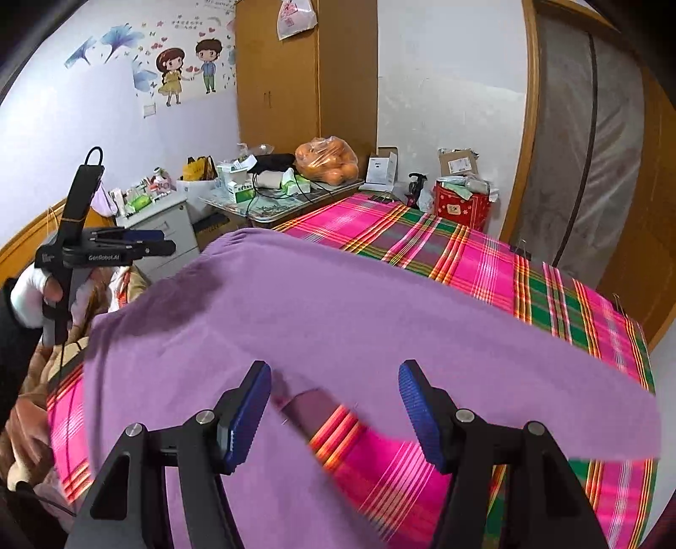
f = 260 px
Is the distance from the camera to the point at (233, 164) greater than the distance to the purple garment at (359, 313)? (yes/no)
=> Yes.
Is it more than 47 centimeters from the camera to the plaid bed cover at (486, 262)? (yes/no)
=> No.
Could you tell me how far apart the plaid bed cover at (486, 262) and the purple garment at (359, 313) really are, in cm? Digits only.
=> 25.4
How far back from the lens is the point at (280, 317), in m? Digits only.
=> 0.274
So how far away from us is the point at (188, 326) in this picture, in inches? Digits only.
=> 10.3
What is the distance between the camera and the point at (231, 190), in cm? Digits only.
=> 92.6
